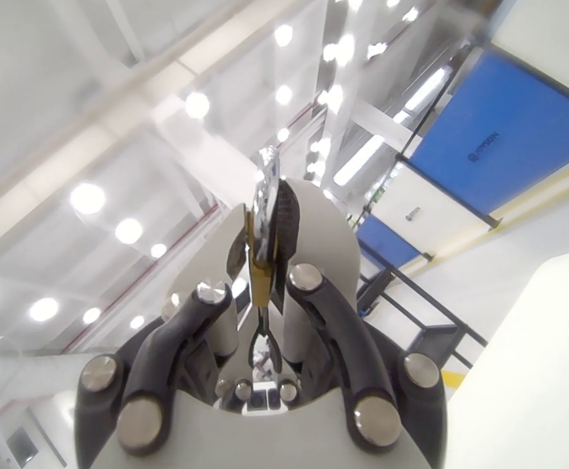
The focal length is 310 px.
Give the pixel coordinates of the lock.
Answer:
(257, 269)

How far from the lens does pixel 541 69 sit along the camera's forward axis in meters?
1.821

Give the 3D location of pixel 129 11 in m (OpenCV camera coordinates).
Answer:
(-1.130, -1.627, 2.084)

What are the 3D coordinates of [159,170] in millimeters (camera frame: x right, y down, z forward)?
(-1355, -692, 3310)

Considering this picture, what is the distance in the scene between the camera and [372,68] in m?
4.318

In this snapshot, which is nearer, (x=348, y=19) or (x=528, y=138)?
(x=528, y=138)

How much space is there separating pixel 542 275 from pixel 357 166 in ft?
16.569

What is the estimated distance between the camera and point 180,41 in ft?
8.274

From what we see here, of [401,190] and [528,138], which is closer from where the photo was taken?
[528,138]

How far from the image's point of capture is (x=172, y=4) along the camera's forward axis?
226.5 centimetres

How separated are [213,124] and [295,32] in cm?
137.3

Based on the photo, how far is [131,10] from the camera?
2.096 m

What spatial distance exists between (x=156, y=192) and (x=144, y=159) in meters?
0.533

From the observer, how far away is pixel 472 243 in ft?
10.814

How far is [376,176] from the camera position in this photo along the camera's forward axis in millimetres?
5337

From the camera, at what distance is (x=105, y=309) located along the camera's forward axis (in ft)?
13.481

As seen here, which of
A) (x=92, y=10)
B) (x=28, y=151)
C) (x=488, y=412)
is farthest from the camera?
(x=28, y=151)

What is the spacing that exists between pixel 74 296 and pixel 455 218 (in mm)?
4306
